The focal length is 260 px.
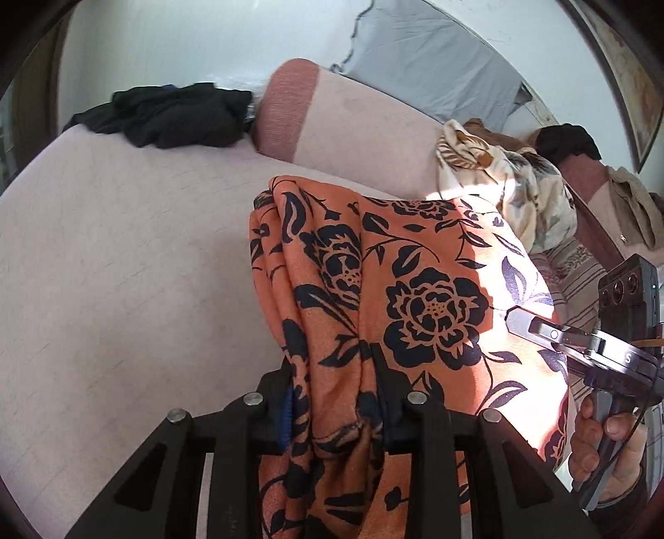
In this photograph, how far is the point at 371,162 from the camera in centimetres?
55.3

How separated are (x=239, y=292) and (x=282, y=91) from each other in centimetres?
46.9

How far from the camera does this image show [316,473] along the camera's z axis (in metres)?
0.078

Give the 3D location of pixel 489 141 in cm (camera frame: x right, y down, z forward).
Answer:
(44.1, -39.5, 52.7)

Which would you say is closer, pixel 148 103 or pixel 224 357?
pixel 224 357

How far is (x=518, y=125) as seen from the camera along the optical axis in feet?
1.927

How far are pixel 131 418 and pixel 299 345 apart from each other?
17.4cm

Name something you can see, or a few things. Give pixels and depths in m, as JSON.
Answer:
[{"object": "pink bolster", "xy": [291, 108], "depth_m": 0.446}, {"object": "pale quilted bed", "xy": [125, 270], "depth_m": 0.206}, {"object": "black garment", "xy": [166, 116], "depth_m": 0.302}]

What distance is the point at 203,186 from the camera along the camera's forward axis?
32.6 centimetres

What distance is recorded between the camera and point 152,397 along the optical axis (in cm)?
15.6

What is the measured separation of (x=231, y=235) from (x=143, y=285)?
0.412 feet

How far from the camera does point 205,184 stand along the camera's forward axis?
331 millimetres

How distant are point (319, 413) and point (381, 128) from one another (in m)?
0.602

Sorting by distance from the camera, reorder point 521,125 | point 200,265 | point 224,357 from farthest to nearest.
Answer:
point 521,125 → point 200,265 → point 224,357

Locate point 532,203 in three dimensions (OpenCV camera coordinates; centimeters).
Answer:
(52.7, -20.8, 48.9)

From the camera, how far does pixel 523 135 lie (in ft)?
1.907

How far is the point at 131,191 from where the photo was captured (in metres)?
0.264

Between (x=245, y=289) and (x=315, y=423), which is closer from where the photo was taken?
(x=315, y=423)
